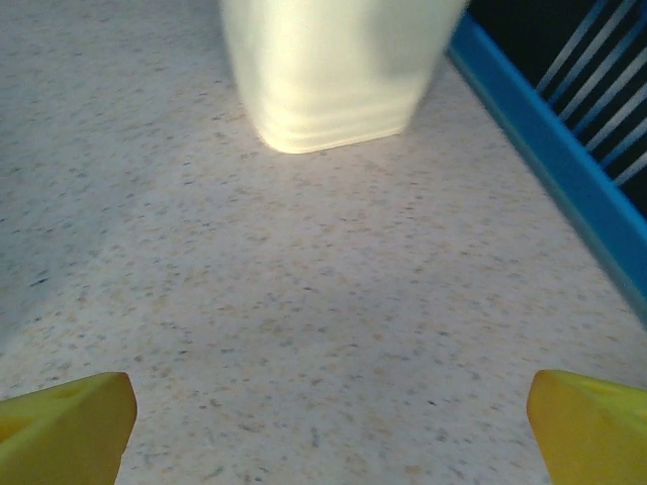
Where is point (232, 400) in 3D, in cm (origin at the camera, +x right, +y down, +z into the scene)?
(-4.2, 6.9, 17.7)

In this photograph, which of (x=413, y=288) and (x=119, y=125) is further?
(x=119, y=125)

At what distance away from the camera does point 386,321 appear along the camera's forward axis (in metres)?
0.208

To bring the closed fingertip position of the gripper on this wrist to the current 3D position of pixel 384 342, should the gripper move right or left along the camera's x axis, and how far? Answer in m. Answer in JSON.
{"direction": "right", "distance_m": 0.029}

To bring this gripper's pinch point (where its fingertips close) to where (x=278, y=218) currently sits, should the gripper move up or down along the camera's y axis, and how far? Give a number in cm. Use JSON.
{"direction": "up", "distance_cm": 5.1}

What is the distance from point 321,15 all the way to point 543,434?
0.610 feet

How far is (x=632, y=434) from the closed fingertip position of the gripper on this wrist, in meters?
0.057

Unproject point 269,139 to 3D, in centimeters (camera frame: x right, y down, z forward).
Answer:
(-3.6, -7.0, 25.8)

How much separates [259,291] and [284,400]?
56 mm

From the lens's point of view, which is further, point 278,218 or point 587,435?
point 278,218

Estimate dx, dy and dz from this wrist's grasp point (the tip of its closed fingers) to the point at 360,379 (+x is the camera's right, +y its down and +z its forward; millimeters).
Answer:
(16, 30, 98)

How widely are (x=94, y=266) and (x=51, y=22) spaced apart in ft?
0.734

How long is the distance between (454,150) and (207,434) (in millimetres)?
241

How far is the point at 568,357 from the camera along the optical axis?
0.698ft

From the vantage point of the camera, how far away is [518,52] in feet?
1.215

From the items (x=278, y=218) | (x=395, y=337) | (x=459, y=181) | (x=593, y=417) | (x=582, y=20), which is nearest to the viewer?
(x=593, y=417)

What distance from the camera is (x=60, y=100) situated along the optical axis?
0.258m

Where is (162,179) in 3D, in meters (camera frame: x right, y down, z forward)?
(-0.097, -0.040, 0.236)

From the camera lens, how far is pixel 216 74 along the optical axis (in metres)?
0.294

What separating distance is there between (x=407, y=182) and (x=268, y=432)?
0.570ft

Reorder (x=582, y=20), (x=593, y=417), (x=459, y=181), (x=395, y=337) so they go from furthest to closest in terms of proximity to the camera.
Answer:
(x=582, y=20), (x=459, y=181), (x=395, y=337), (x=593, y=417)

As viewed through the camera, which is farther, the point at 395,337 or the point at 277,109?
the point at 277,109

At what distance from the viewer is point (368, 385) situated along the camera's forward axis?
0.190 metres

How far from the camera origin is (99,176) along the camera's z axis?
23.1 centimetres

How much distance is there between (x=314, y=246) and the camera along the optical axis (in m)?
0.227

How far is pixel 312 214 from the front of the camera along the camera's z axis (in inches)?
9.39

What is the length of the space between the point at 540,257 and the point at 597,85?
0.545ft
